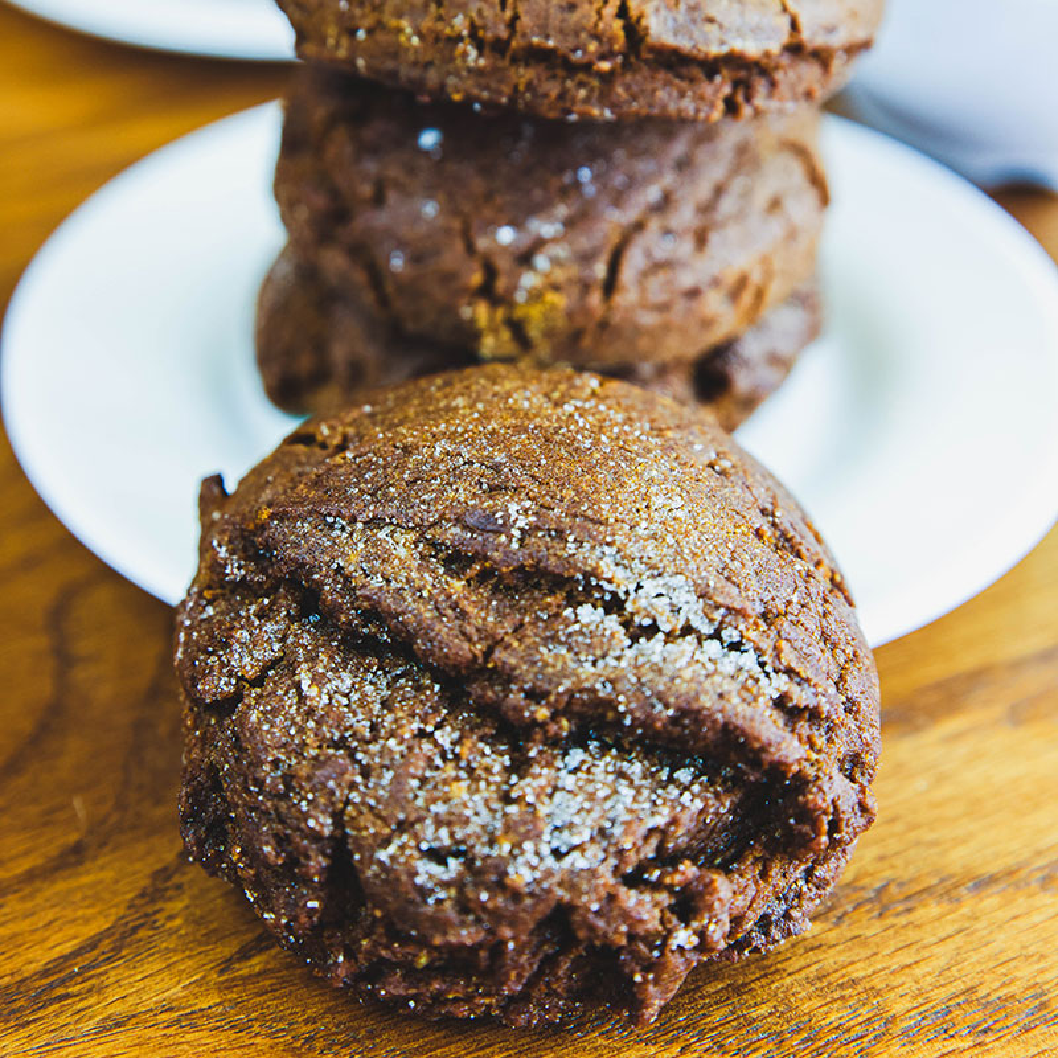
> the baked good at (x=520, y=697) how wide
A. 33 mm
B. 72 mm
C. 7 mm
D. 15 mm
B
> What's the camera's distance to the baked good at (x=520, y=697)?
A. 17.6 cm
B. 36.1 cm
A
